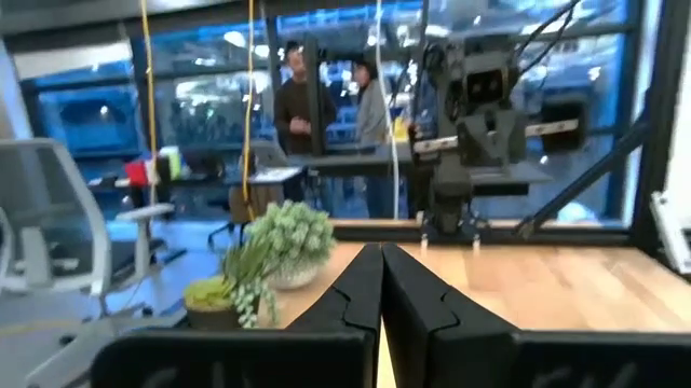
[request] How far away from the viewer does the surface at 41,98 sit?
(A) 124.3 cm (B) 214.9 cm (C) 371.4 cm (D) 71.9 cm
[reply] (C) 371.4 cm
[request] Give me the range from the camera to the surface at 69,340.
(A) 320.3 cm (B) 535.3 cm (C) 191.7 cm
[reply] (C) 191.7 cm
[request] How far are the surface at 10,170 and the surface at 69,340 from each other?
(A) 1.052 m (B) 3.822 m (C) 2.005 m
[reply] (A) 1.052 m
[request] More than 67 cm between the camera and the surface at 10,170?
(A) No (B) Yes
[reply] (B) Yes
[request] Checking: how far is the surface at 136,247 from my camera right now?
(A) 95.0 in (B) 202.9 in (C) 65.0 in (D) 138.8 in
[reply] (C) 65.0 in
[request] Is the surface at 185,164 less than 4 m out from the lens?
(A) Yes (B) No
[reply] (A) Yes
